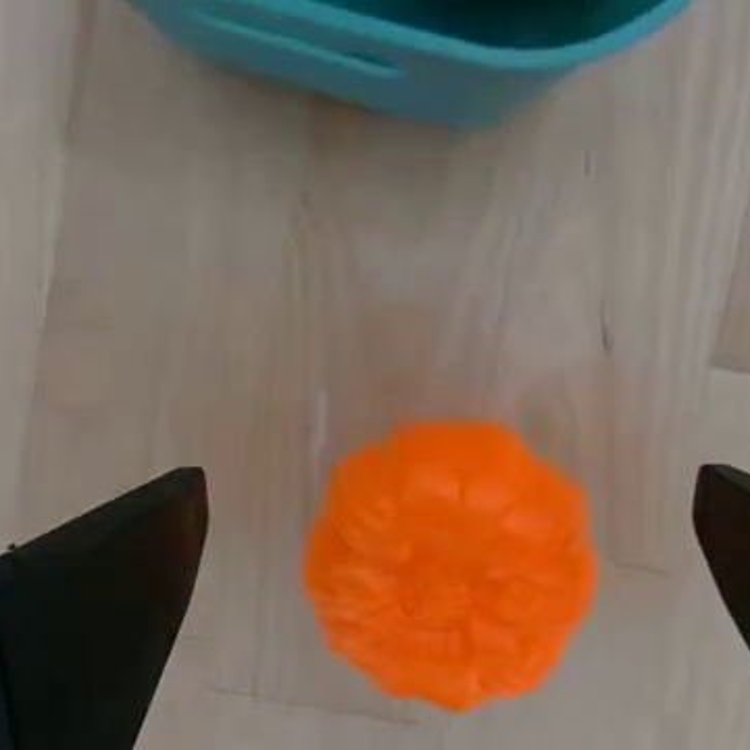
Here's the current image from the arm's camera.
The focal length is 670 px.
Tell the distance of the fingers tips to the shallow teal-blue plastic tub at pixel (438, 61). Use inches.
~2.5 inches
